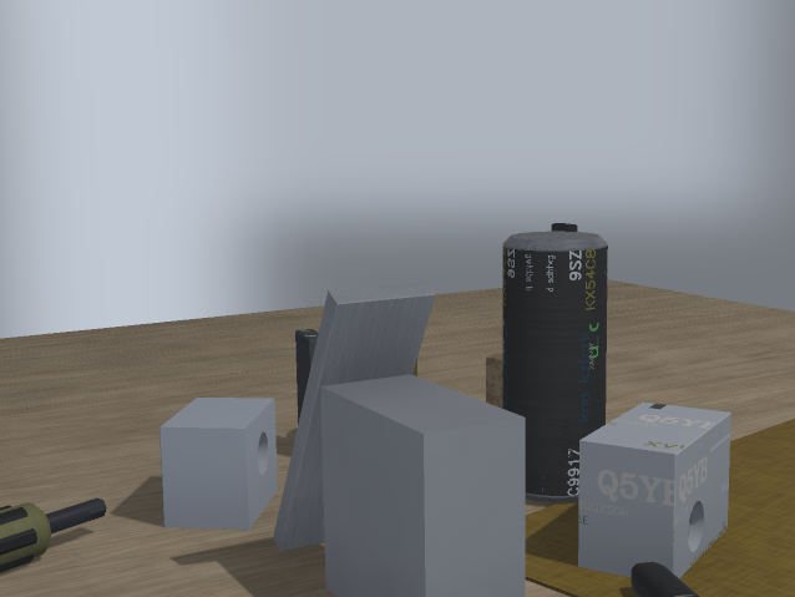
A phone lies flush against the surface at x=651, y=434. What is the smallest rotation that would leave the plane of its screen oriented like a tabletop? about 0°
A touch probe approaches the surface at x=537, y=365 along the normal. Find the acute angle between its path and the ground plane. about 0°
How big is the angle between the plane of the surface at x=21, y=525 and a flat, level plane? about 52°
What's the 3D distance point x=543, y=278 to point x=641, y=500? about 12.9 cm
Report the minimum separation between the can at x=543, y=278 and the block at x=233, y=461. about 12.0 cm
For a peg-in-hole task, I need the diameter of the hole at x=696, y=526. about 2.2 cm
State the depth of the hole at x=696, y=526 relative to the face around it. about 0.6 cm
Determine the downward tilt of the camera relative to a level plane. about 9°
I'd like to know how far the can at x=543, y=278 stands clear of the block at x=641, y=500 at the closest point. about 2.9 cm
